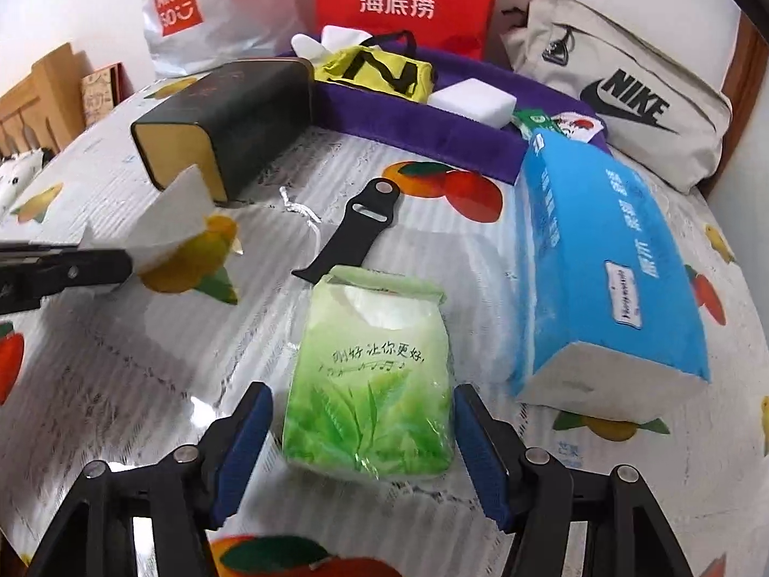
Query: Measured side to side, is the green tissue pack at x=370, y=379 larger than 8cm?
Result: nope
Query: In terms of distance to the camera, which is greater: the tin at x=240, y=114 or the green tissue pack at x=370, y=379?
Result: the tin
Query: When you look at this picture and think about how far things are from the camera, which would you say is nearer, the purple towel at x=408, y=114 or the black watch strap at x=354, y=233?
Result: the black watch strap
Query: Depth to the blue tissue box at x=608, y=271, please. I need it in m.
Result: roughly 0.099m
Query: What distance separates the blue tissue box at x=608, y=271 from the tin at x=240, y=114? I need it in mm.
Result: roughly 201mm
